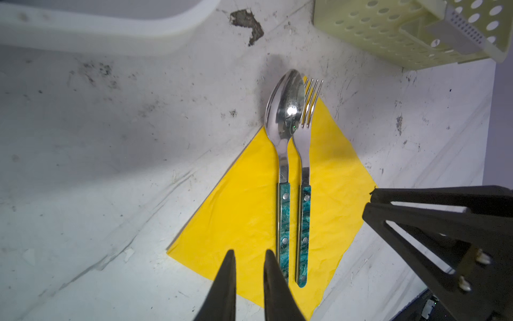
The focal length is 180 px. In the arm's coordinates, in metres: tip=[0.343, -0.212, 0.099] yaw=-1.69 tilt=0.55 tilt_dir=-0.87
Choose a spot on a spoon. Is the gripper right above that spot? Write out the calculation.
Spoon: at (286, 111)
Going straight down, the gripper lands at: (216, 211)
Error right in the picture ~ 0.057 m
Error up in the picture ~ 0.084 m
Picture right, in the arm's axes = (cos(yaw), sin(yaw)) = (cos(-1.69), sin(-1.69)) = (-0.119, -0.993)
Picture up, in the arm's axes = (-sin(yaw), cos(yaw)) = (0.993, -0.119)
Move = error right * picture right + error up * picture up = 0.057 * (-0.119, -0.993) + 0.084 * (0.993, -0.119) = (0.077, -0.067) m
Goal = tip + move = (0.343, -0.212) + (0.077, -0.067) = (0.420, -0.279) m
Length of the move = sqrt(0.077**2 + (-0.067)**2) = 0.102 m
Lined up (within 0.02 m)? 0.102 >= 0.02, so no
